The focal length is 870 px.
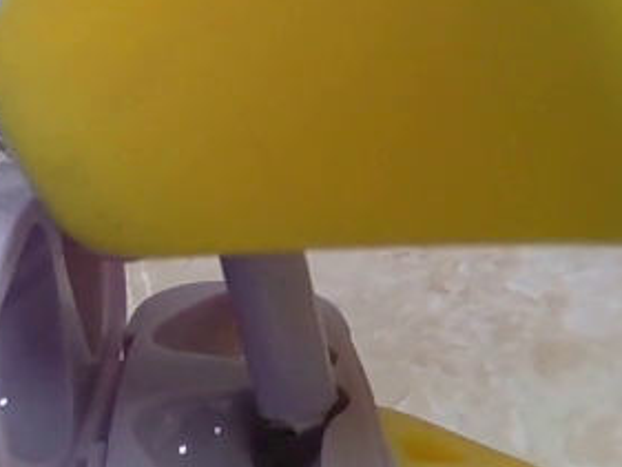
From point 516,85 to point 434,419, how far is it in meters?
0.42

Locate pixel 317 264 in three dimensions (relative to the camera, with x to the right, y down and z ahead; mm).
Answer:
(3, 19, 585)

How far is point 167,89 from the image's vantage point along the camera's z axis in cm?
4.4

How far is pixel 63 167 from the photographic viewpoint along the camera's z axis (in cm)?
4.9

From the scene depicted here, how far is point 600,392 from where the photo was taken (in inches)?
17.67

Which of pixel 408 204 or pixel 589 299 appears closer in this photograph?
pixel 408 204

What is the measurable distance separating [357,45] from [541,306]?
498 millimetres

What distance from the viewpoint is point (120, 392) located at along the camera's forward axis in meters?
0.07

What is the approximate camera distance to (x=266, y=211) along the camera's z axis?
1.77 inches

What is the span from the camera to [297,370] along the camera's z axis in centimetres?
6.7

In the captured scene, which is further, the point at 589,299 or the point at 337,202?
the point at 589,299

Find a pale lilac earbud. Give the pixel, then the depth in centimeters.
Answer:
[280,341], 6.6 centimeters

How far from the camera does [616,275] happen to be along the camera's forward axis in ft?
1.75

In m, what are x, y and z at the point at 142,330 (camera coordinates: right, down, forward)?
(-0.015, 0.009, 0.080)

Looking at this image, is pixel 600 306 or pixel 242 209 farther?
pixel 600 306

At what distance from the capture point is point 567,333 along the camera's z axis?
0.49m
